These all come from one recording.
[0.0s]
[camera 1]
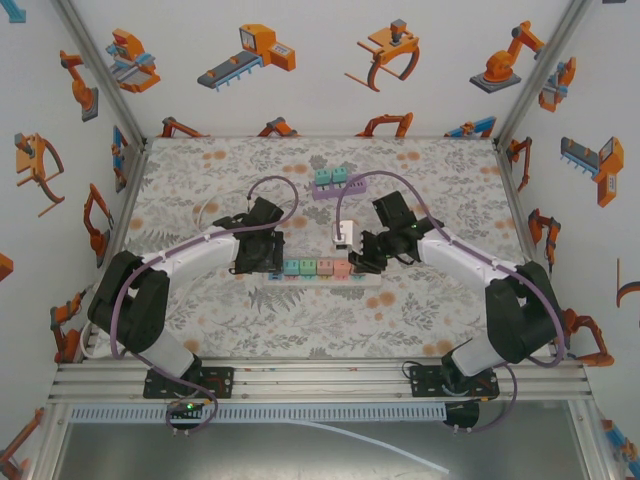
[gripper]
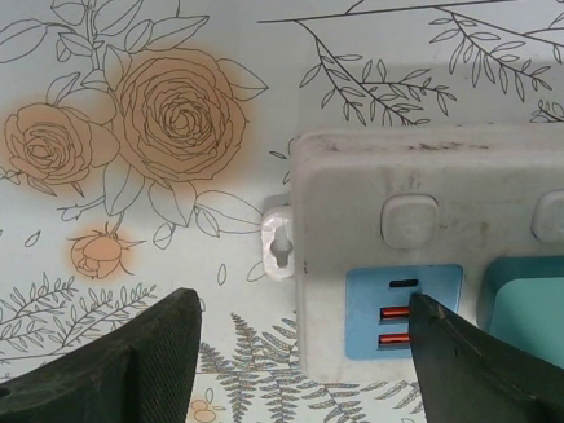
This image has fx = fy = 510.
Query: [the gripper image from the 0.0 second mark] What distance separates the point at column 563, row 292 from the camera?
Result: around 0.127 meters
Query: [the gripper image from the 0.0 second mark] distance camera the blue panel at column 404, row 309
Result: around 0.148 meters
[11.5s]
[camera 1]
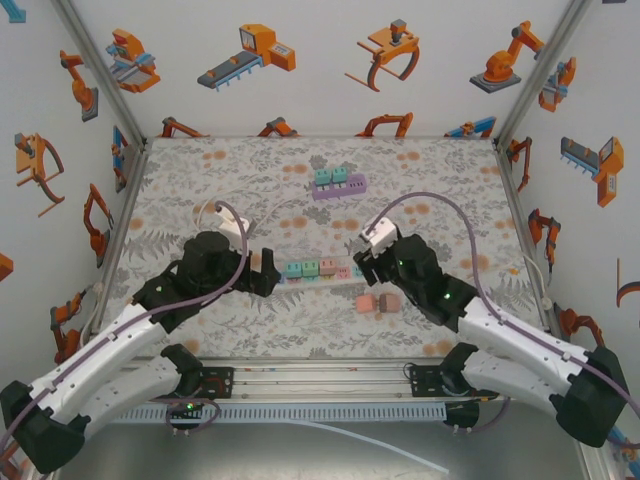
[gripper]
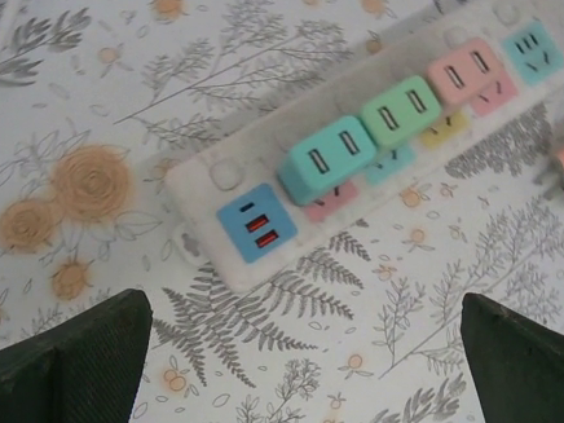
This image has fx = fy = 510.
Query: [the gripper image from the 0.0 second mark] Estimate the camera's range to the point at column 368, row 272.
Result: around 0.143 meters
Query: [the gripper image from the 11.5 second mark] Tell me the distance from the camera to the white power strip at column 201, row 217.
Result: around 0.273 meters
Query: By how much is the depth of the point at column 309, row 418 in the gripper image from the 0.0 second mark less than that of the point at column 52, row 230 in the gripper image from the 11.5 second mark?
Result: 0.079 meters
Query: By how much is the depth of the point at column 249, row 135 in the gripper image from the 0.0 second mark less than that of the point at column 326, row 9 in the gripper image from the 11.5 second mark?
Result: 0.179 meters
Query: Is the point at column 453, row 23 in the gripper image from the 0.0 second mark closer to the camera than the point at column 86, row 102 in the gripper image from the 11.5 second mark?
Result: yes
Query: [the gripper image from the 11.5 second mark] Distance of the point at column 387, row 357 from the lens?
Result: around 0.309 meters
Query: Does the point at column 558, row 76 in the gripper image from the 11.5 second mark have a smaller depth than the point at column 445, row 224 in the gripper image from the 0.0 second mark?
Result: no
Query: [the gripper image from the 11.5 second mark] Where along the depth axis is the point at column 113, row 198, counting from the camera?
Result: around 0.297 meters
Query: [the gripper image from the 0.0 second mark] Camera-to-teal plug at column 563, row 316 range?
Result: around 0.119 meters
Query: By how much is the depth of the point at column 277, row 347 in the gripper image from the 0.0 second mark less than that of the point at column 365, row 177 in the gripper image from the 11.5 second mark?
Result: 0.098 meters
